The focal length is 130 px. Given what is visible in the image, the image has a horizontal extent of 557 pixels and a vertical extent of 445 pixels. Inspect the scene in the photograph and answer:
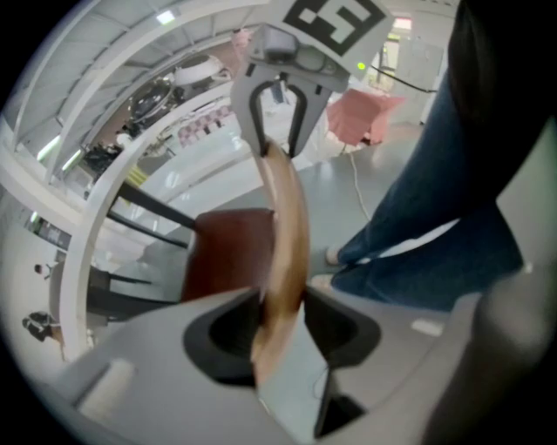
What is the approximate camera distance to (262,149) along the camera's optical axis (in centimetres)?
15.7

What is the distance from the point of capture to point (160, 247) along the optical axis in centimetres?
97.7

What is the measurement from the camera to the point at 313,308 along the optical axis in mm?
82

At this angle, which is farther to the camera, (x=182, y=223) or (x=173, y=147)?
(x=173, y=147)

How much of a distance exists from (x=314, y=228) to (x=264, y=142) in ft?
2.62

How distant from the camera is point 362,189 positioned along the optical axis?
0.93 meters

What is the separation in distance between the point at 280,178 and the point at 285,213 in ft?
0.12

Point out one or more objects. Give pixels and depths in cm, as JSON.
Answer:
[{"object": "rail", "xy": [286, 226], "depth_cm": 11.1}]

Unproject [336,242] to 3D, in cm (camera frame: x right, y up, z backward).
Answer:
(39.6, -13.6, -83.7)

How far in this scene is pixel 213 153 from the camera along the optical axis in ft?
2.85

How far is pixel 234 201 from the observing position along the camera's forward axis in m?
1.03

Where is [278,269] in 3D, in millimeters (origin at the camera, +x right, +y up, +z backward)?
(0, -38, -103)

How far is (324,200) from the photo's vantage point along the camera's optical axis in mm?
947

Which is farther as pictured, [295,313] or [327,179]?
[327,179]

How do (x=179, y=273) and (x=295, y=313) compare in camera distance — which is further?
(x=179, y=273)

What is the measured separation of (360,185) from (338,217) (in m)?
0.37

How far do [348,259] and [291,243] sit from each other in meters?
0.68

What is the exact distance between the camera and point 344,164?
1.04 m
